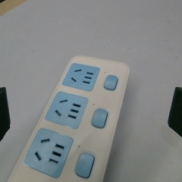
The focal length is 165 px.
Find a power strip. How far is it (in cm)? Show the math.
Location: (79, 121)
Edge pixels: (42, 116), (112, 134)
Apparent size = sqrt((112 - 42)^2 + (134 - 116)^2) = 72 px
Physical size: about 6.8 cm
Distance = focal length * physical size / apparent size = 165 * 6.8 / 72 = 15.6 cm
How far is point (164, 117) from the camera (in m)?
0.173
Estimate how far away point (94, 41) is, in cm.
25.2
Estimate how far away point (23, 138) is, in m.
0.181
